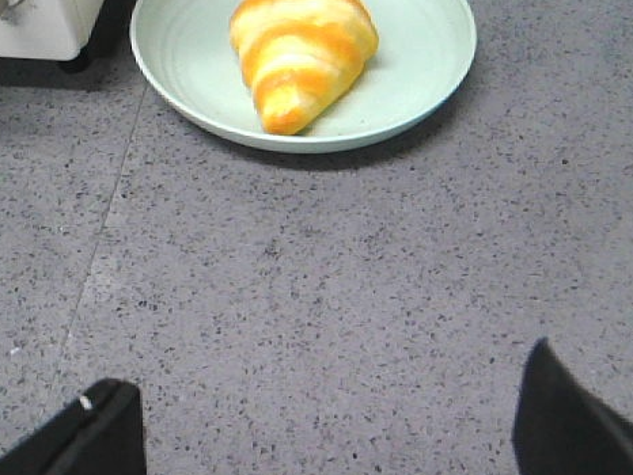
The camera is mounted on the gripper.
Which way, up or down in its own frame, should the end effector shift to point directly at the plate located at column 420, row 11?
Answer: up
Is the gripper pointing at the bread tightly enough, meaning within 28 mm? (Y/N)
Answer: N
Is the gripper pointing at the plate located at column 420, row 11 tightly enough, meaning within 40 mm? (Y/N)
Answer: N
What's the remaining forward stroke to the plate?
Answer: 345 mm
